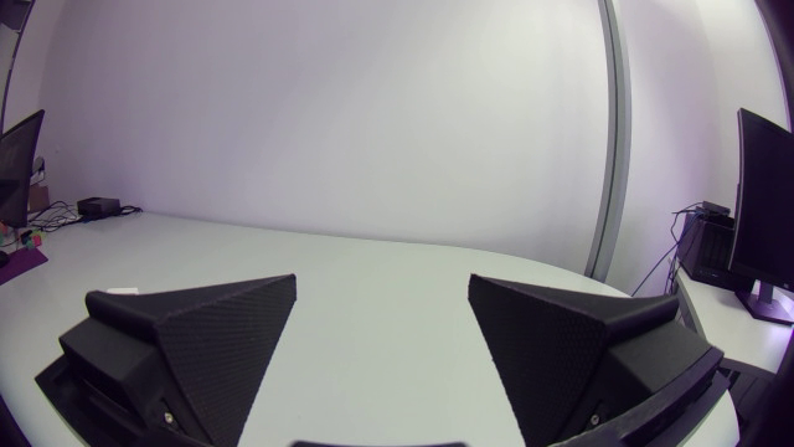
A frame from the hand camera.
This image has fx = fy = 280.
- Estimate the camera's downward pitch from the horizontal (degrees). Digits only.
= 15
